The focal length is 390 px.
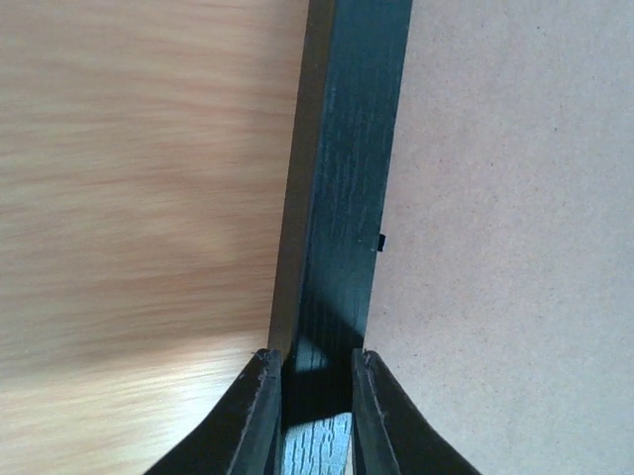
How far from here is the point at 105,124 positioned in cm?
9.3

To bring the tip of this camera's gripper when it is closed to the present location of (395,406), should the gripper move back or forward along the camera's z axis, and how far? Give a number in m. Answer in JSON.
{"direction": "back", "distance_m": 0.032}

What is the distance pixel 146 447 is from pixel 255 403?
6.3 cm

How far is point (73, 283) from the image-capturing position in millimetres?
96

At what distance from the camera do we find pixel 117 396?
10.2cm

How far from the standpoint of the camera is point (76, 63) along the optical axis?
0.295ft

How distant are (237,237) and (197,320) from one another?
2.5cm

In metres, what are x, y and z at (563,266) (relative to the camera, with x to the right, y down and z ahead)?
(0.098, 0.013, 0.151)

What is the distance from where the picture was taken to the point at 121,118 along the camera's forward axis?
0.309 feet

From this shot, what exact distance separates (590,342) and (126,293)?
17.7 cm

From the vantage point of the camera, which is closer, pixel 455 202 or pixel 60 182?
pixel 60 182

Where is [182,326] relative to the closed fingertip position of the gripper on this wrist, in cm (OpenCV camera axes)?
(-3.6, -0.9, 0.9)

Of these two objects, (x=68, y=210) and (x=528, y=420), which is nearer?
(x=68, y=210)

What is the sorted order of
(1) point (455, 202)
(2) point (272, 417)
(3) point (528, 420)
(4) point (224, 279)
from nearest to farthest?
1. (2) point (272, 417)
2. (4) point (224, 279)
3. (1) point (455, 202)
4. (3) point (528, 420)

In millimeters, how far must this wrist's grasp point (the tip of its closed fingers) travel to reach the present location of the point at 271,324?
21

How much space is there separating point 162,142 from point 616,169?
6.55 inches

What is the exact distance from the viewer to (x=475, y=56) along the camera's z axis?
123 millimetres

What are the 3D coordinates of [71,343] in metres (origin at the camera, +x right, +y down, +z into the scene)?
(-0.061, 0.028, 0.097)

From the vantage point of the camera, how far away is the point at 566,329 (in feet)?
0.509

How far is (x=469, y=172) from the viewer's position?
0.130 meters

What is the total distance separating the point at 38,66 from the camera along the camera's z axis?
0.288 feet

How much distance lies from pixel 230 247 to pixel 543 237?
0.116 meters

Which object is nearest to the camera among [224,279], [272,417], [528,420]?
[272,417]

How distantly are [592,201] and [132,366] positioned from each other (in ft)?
0.563

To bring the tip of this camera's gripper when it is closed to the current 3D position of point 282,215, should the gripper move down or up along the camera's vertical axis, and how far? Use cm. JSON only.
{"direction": "up", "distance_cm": 3.9}

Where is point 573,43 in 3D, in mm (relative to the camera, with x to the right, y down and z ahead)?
(90, -67, 134)

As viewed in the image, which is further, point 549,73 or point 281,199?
point 549,73
